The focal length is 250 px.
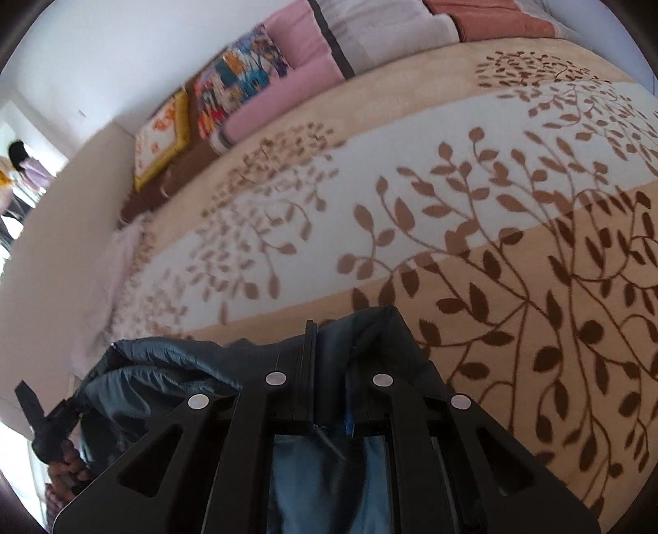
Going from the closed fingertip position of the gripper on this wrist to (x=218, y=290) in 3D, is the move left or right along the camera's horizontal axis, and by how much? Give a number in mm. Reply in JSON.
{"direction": "left", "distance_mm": 160}

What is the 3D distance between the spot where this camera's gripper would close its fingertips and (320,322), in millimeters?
110

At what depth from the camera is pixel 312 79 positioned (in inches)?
20.72

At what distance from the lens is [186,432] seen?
51 millimetres

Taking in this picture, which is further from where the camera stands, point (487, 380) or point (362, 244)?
point (362, 244)

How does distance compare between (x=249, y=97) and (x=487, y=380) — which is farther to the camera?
(x=249, y=97)

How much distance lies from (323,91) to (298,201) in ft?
1.38

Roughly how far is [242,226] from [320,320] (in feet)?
0.77

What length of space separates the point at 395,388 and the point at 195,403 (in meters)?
0.06

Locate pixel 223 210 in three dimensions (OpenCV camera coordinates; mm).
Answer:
(-204, -122, 470)

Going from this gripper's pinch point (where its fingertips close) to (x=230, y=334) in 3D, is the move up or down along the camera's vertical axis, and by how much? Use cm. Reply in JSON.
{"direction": "down", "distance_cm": 4.2}

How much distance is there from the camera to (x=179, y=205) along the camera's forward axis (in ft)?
2.26

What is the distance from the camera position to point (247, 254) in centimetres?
35.1

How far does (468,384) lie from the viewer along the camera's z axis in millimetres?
148

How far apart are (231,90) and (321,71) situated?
0.32m

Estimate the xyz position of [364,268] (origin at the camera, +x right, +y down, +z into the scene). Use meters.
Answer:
(0.036, -0.003, 0.240)

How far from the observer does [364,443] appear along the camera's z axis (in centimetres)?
13.4

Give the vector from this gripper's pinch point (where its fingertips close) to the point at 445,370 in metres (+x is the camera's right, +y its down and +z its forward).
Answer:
(0.086, 0.036, 0.033)

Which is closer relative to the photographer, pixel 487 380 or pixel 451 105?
pixel 487 380

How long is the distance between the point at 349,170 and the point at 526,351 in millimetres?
291

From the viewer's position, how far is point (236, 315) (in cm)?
30.4

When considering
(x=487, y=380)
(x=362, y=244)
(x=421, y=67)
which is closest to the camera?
(x=487, y=380)

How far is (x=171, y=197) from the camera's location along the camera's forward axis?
0.80 m

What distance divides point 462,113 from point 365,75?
0.35m

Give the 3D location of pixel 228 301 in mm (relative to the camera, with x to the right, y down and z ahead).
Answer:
(-131, 40, 326)

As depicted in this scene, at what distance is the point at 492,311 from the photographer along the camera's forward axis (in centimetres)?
16.1

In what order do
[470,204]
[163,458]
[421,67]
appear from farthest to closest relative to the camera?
[421,67]
[470,204]
[163,458]
